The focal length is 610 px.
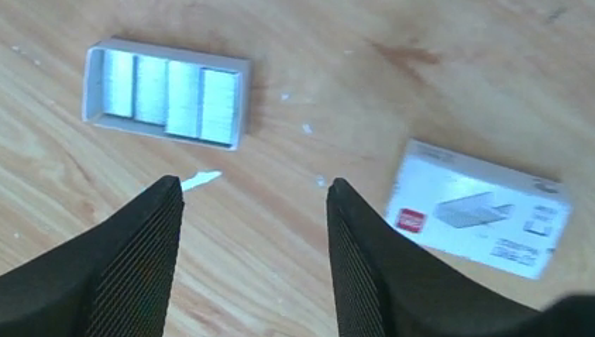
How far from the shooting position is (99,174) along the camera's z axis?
0.244 metres

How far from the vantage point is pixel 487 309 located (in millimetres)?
72

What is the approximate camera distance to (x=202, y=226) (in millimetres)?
246

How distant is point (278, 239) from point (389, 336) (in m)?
0.177

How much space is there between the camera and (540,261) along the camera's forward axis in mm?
206

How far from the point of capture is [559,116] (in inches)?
7.92

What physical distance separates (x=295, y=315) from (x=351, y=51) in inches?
4.50

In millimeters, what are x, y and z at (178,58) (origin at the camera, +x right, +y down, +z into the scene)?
(-41, -38, 207)

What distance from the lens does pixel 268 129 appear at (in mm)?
222

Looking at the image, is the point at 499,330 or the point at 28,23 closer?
the point at 499,330

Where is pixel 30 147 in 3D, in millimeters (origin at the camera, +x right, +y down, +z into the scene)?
(-110, -9, 245)

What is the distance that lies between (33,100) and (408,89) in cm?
14.5

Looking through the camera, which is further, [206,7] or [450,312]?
[206,7]

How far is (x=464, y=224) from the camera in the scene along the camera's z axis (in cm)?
20.6

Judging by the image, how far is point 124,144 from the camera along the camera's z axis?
236mm

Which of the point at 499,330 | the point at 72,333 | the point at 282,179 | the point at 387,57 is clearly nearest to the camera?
the point at 499,330

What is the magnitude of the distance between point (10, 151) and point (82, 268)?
183 mm

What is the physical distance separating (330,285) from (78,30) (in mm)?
138

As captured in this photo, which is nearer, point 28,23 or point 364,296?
point 364,296

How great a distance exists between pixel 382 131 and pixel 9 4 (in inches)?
5.77

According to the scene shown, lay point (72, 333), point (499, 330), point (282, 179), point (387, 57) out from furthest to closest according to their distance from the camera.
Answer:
point (282, 179), point (387, 57), point (72, 333), point (499, 330)

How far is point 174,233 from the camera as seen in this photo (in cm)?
13.2

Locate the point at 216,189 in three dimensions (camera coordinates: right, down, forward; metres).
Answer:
(-0.032, 0.008, 0.237)
